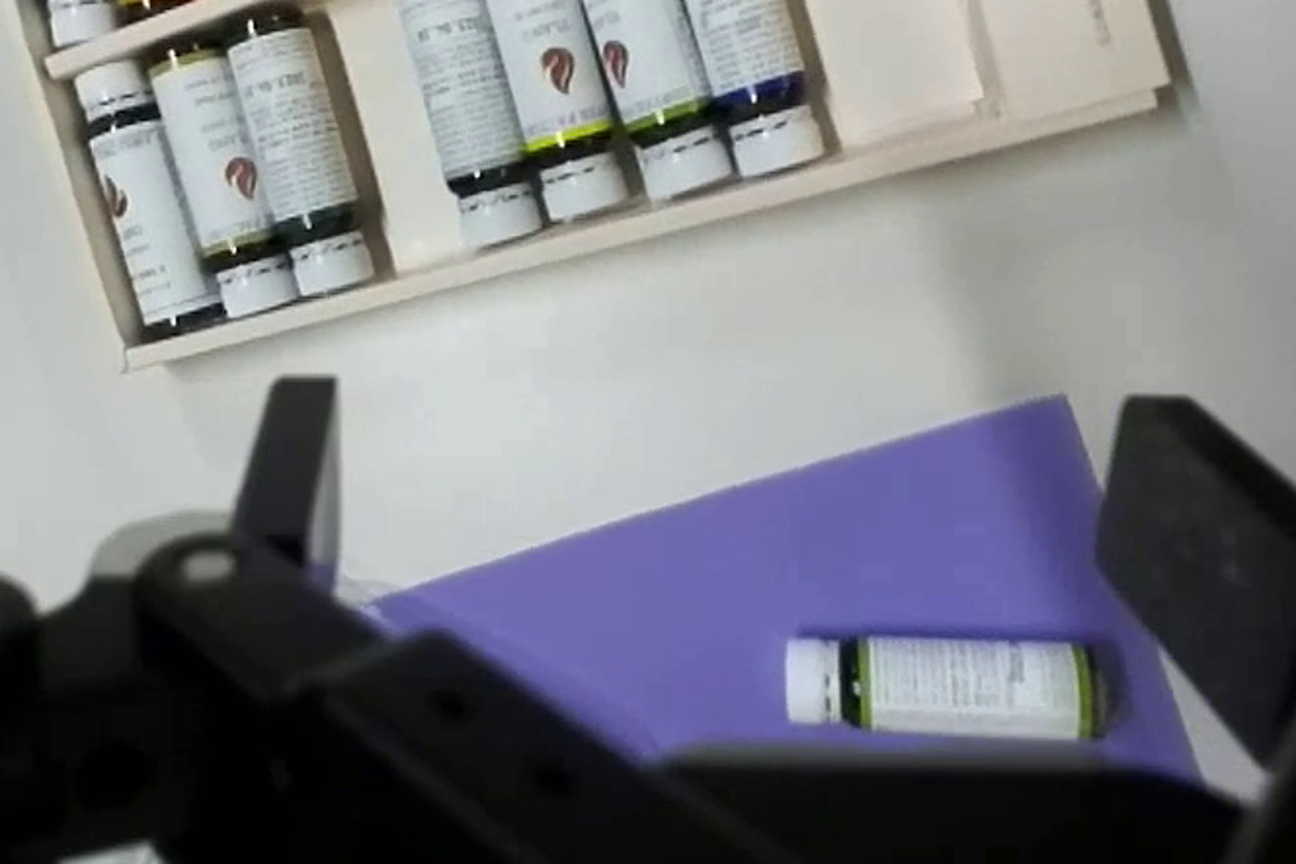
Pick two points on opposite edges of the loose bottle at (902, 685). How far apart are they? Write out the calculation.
Physical span ≈ 7.9 cm
Endpoints: (786, 682), (1106, 692)
Span in pixels = √((1106 − 786)² + (692 − 682)²) = 320 px
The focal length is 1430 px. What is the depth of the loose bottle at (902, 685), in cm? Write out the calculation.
Distance = focal length × physical span ÷ span in pixels = 1430 × 7.9 ÷ 320 = 35.3 cm
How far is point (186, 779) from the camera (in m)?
0.116
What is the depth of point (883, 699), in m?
0.374
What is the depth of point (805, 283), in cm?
39.2
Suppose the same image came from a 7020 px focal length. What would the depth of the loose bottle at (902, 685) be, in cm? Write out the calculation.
Distance = focal length × physical span ÷ span in pixels = 7020 × 7.9 ÷ 320 = 173.3 cm
